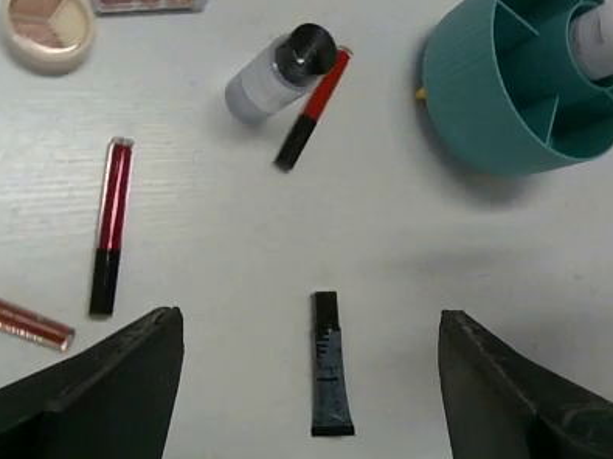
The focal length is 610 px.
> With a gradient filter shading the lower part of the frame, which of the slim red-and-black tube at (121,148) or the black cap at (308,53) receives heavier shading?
The slim red-and-black tube
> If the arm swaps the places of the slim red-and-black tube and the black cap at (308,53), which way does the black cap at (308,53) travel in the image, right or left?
Left
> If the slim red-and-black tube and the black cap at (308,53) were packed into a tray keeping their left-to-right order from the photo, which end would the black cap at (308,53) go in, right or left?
Right
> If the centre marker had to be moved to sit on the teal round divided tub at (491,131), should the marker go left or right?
Right
